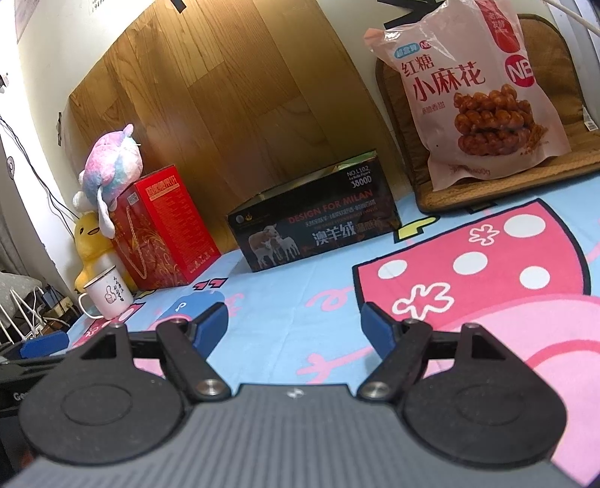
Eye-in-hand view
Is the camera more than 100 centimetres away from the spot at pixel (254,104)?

No.

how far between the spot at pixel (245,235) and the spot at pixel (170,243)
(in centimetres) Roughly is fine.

17 centimetres.

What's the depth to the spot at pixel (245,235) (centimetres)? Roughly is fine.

35 centimetres.

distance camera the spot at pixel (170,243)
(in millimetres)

433 millimetres.

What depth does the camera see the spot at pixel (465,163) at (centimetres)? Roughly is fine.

29 centimetres.

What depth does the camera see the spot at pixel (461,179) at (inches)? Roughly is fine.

12 inches.

